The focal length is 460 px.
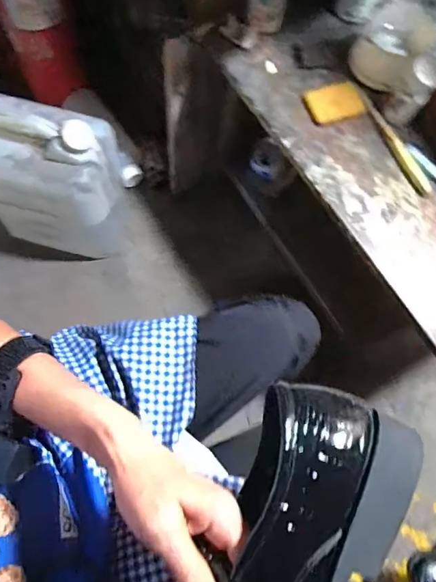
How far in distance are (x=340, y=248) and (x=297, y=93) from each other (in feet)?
0.973

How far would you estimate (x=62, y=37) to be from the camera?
0.822m

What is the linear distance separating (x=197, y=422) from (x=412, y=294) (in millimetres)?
313

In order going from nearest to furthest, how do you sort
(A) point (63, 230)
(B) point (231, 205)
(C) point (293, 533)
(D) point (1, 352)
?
(C) point (293, 533), (D) point (1, 352), (A) point (63, 230), (B) point (231, 205)

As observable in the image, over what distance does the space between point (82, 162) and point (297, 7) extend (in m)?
0.372

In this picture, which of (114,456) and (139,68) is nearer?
(114,456)

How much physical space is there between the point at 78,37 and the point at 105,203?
1.061ft

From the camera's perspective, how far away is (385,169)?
2.031 feet

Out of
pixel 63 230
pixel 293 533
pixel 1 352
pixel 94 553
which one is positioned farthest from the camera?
pixel 63 230

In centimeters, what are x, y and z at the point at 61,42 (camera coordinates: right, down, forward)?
(-28.5, -44.7, 83.9)

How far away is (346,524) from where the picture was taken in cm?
26.2

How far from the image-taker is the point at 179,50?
2.082ft

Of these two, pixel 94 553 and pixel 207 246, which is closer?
pixel 94 553

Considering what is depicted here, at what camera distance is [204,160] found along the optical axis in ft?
3.189

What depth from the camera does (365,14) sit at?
2.202 ft

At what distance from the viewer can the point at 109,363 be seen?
44.2 centimetres

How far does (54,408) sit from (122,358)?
0.432ft

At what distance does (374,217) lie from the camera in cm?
60.6

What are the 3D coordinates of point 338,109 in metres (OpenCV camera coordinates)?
(0.158, -0.239, 0.628)

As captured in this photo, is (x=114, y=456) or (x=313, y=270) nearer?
(x=114, y=456)

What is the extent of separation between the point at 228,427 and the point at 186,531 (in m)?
0.208

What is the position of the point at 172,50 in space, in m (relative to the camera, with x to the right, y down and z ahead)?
(-0.062, -0.323, 0.632)

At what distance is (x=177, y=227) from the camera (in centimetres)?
106.7
